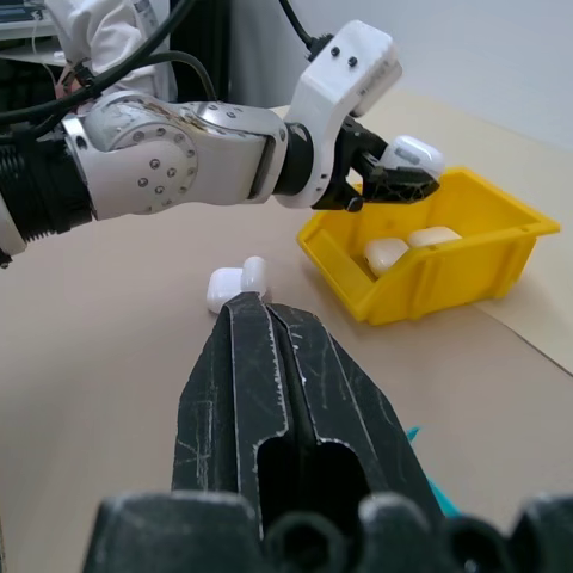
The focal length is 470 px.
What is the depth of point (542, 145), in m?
0.666
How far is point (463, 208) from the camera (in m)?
0.423
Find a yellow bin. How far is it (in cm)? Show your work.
Location: (475, 267)
Edge pixels: (328, 282), (538, 212)
Apparent size = sqrt((538 - 328)^2 + (282 - 212)^2) = 221 px
Physical size: about 17.1 cm
Depth = focal length * physical size / apparent size = 470 * 17.1 / 221 = 36.4 cm
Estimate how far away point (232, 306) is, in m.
0.083
